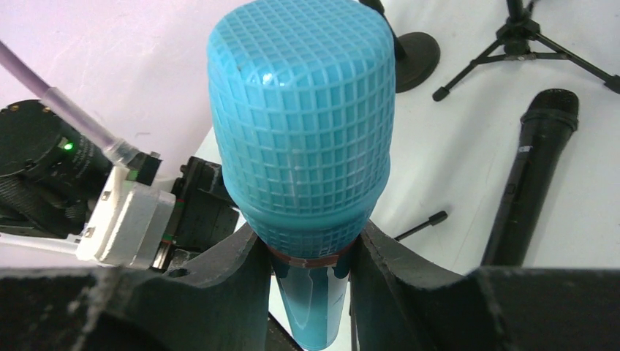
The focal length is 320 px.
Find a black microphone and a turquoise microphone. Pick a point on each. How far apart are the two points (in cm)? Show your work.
Black microphone: pixel (550, 117), depth: about 31.1 cm
Turquoise microphone: pixel (300, 53), depth: about 5.9 cm
Difference in the image plane: about 24.2 cm
Depth difference = 31.1 - 5.9 = 25.2 cm
Distance = sqrt(difference in the image plane^2 + depth difference^2) = sqrt(24.2^2 + 25.2^2) = 34.9 cm
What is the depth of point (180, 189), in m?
0.220
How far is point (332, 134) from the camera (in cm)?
6.3
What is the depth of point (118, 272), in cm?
3.4
